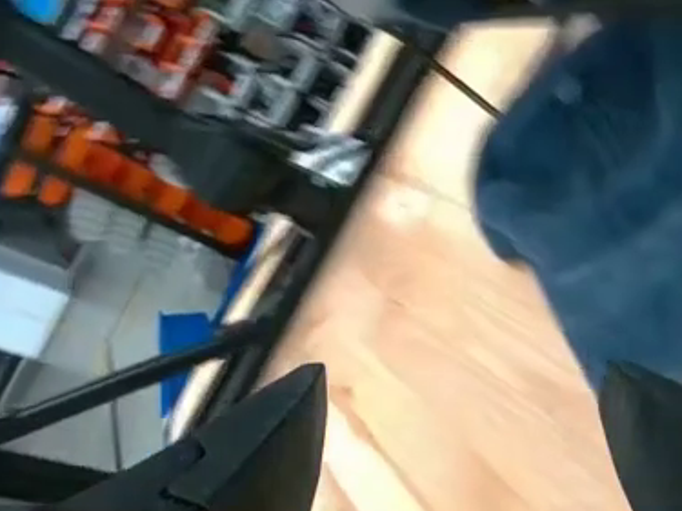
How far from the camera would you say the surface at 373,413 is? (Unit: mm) approx. 464 mm
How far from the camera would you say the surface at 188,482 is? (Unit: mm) approx. 62 mm
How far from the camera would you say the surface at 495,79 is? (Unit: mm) approx. 520 mm
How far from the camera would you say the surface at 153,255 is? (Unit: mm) approx. 2736 mm
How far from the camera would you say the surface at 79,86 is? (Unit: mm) approx. 526 mm
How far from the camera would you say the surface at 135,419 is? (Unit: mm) approx. 3442 mm
